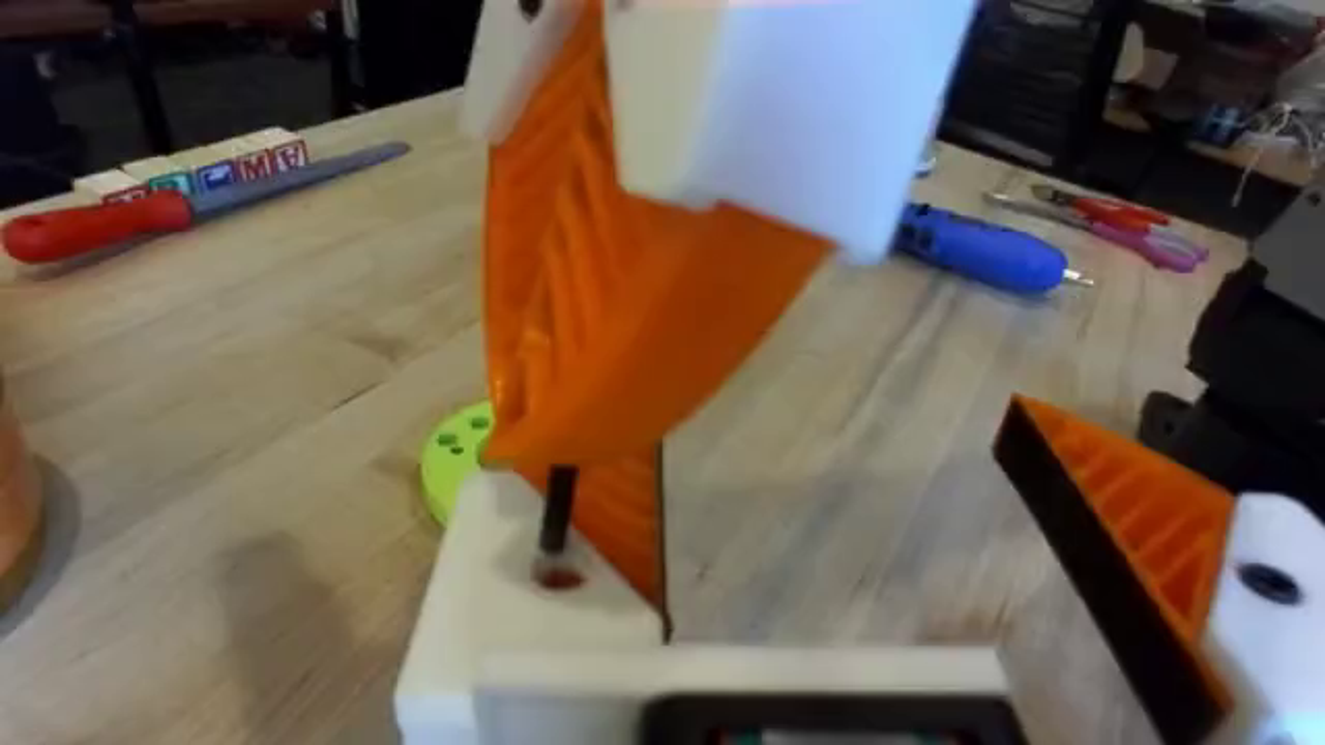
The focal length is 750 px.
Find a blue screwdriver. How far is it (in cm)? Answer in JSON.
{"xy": [984, 245], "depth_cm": 59.7}
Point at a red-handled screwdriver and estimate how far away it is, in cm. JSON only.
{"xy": [104, 224], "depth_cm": 47.7}
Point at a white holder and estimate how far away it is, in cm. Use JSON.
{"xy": [487, 619], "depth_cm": 11.8}
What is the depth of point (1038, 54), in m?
1.557
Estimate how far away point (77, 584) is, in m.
0.305
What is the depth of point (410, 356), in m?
0.445
